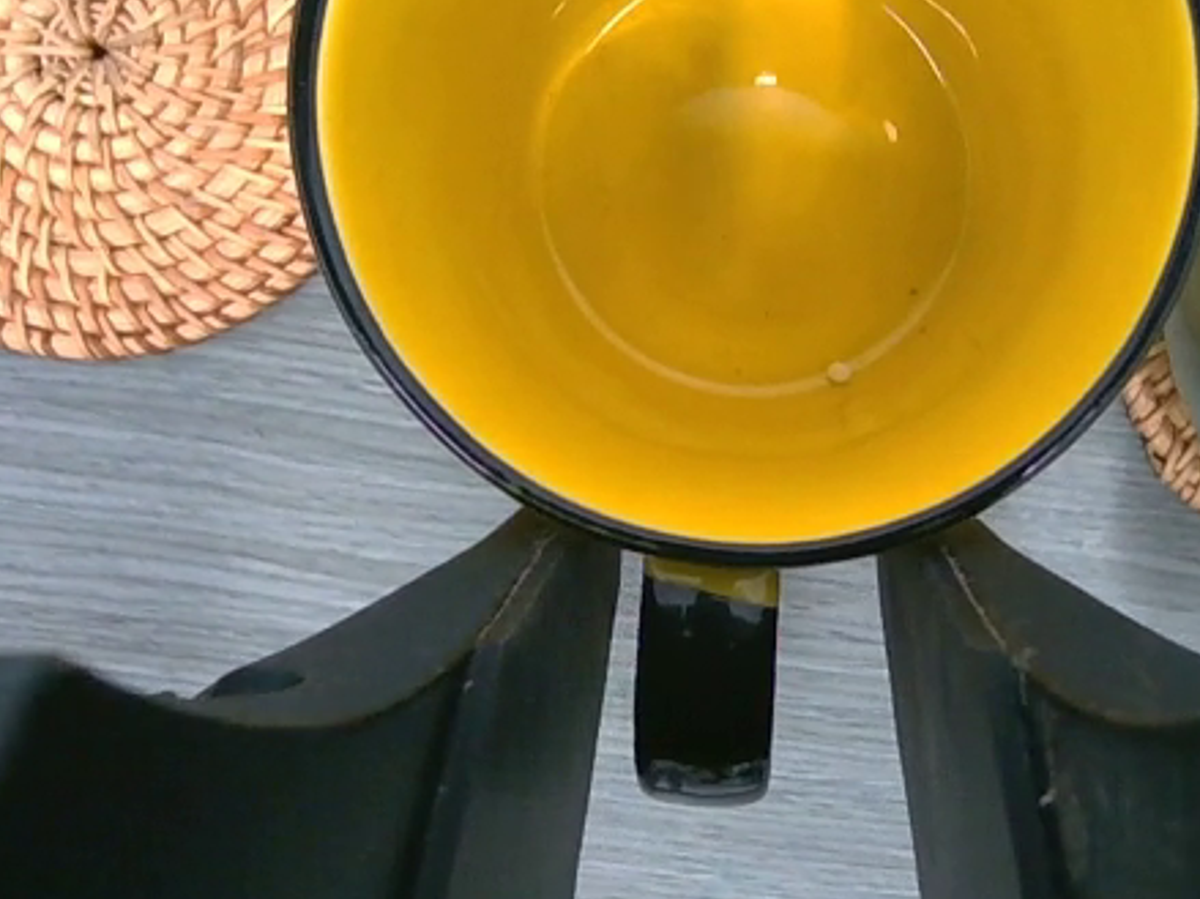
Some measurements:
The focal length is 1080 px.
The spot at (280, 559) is 0mm above the tabletop.
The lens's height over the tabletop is 195mm.
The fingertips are 48mm off the tabletop.
